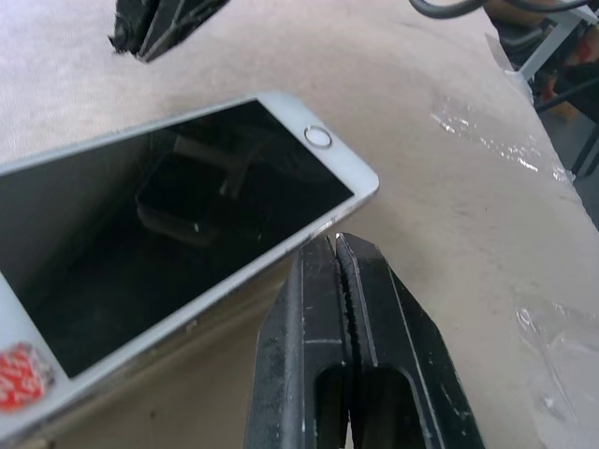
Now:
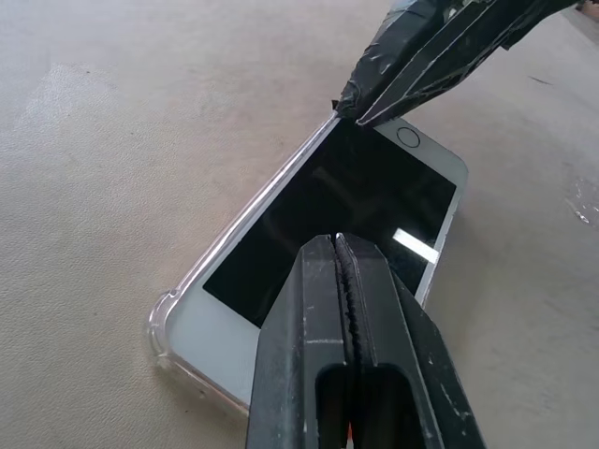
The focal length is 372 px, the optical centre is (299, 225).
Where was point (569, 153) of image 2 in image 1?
[436, 78]
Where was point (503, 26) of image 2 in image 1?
out of view
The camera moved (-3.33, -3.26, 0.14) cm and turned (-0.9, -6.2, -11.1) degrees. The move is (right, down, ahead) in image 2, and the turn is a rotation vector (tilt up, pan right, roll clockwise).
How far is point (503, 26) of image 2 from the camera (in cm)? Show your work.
Same point in image 1: out of view, so can't triangulate
Depth by eye: about 12.5 cm
